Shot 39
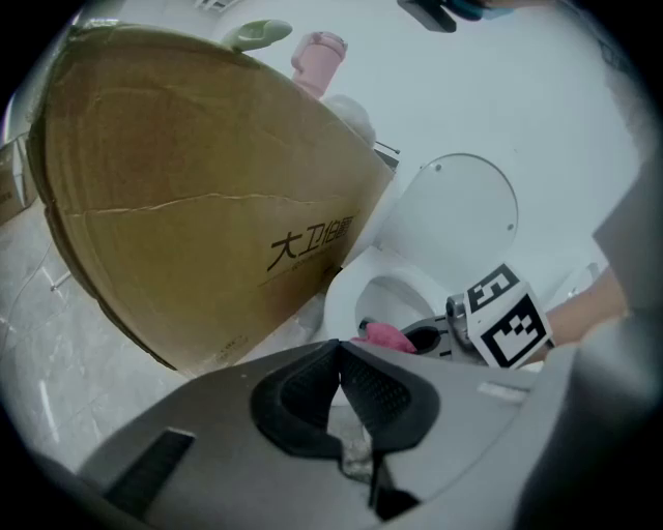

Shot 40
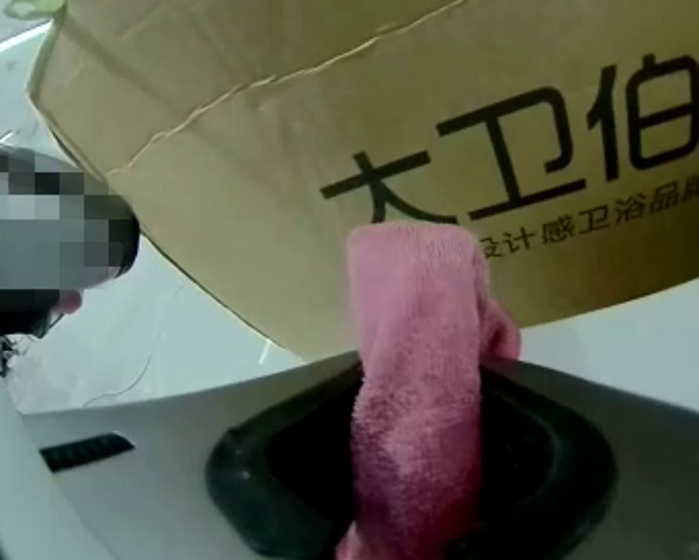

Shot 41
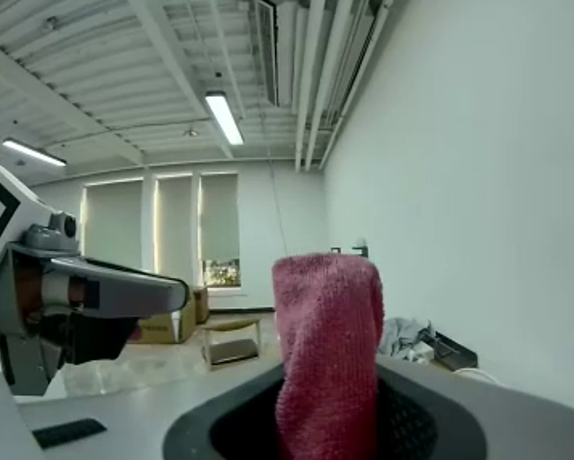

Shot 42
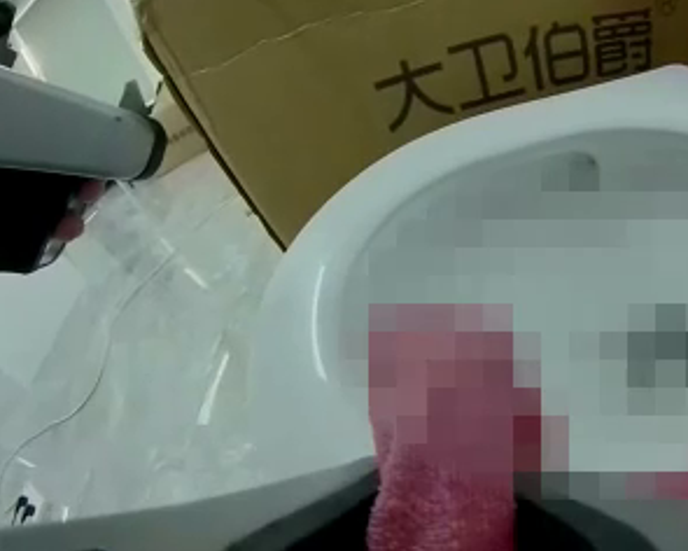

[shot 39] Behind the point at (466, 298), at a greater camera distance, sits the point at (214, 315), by 71 millimetres.
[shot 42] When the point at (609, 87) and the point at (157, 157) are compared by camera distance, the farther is the point at (609, 87).
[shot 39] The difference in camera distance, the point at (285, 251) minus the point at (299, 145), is 135 millimetres.
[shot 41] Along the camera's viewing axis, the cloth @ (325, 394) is 66 millimetres out.
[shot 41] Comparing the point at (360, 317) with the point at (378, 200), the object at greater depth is the point at (378, 200).
